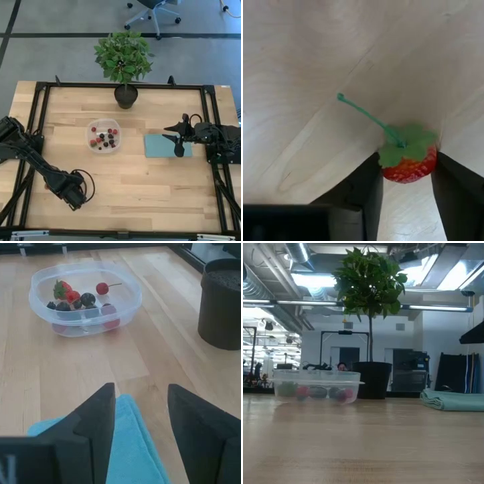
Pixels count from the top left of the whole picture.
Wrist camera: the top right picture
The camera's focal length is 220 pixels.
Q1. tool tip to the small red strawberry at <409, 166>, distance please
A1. Approximately 0.6 inches.

